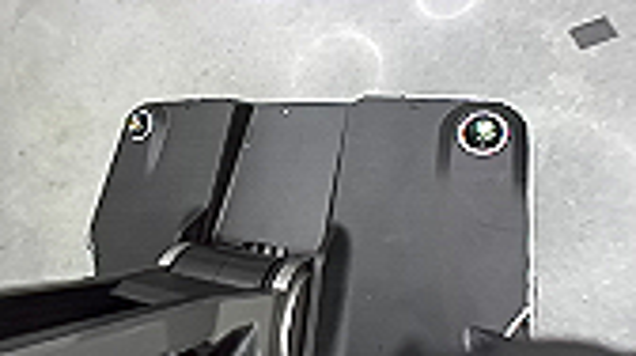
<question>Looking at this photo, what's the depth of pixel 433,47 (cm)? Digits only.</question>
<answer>75.3</answer>
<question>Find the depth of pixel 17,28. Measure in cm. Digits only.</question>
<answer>125.5</answer>
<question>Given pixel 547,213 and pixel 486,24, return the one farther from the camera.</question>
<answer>pixel 486,24</answer>
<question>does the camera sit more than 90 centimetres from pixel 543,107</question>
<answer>Nope.</answer>
